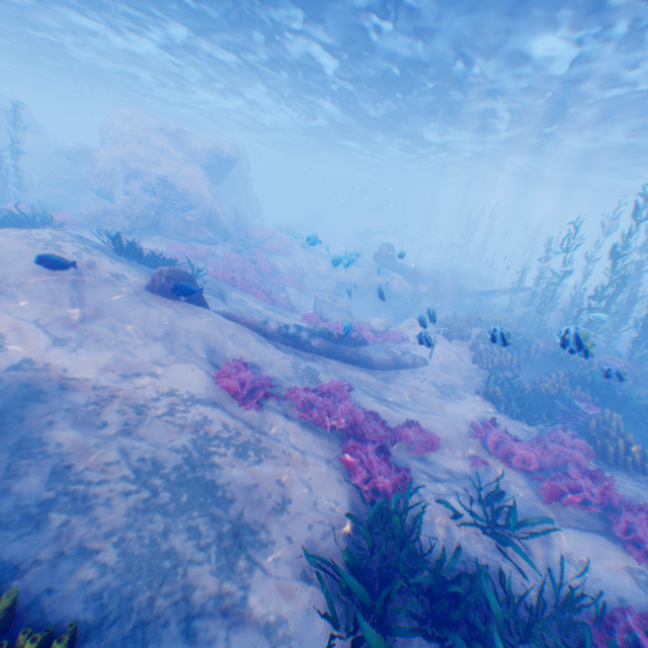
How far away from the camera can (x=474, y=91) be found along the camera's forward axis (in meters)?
18.1

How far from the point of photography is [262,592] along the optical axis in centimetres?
450

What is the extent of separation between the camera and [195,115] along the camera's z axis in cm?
3841

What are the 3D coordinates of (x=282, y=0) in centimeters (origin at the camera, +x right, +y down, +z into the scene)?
(-166, -1310, 1312)

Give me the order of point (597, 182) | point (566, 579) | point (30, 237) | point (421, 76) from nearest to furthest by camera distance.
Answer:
point (566, 579) → point (30, 237) → point (421, 76) → point (597, 182)

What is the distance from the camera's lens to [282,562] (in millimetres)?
4930

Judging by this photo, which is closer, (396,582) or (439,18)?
(396,582)

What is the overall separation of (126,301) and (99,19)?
65.3ft

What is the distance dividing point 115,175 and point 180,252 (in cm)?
984

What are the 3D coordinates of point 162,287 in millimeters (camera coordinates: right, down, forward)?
(-4762, -1090, 9555)

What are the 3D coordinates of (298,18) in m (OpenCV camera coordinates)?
(-1.13, -13.39, 14.21)

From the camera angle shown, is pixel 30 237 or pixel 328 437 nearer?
pixel 328 437

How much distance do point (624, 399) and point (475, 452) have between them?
6.06 metres

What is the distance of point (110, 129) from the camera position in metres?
24.8

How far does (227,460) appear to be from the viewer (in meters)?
6.15

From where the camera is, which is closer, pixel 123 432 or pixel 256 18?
pixel 123 432

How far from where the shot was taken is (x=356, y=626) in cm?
416

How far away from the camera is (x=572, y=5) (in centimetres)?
1054

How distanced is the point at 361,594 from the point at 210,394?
187 inches

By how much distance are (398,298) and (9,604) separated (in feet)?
80.7

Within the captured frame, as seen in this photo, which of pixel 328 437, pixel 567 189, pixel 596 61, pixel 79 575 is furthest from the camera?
pixel 567 189

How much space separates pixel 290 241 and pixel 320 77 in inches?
441

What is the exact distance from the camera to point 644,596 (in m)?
5.19
